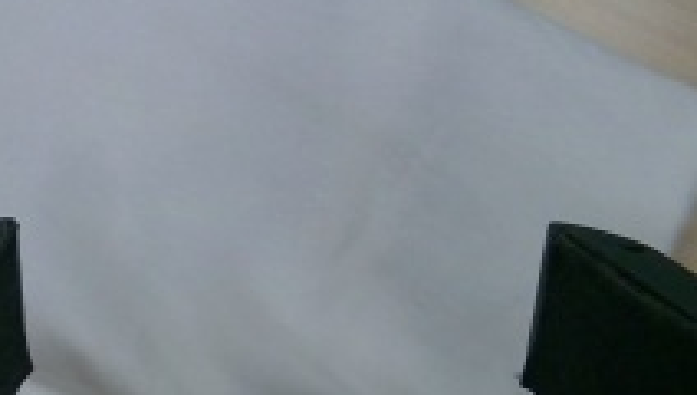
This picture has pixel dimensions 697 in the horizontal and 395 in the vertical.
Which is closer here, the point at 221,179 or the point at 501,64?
the point at 221,179

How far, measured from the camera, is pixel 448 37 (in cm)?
23.6

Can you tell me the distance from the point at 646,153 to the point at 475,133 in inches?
1.78

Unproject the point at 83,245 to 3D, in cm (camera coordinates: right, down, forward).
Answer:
(-7.0, 1.3, 18.1)

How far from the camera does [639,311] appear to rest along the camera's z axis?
0.086 metres

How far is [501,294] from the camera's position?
19.1cm

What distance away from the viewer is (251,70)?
224 mm

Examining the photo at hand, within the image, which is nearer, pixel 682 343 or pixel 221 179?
pixel 682 343

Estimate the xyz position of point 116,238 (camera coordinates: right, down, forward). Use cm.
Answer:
(-6.2, 1.1, 18.4)

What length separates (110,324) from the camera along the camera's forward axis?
169 millimetres

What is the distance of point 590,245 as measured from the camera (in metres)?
0.096

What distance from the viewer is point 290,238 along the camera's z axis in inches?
7.57

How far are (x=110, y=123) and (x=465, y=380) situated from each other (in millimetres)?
121

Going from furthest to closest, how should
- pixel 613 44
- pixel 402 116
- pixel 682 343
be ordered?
pixel 613 44 > pixel 402 116 > pixel 682 343

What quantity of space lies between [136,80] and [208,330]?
3.42 inches

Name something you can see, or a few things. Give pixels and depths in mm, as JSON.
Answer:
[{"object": "cloth", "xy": [172, 67], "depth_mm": 220}]

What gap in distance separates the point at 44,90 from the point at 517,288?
0.480 ft

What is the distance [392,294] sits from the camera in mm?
187
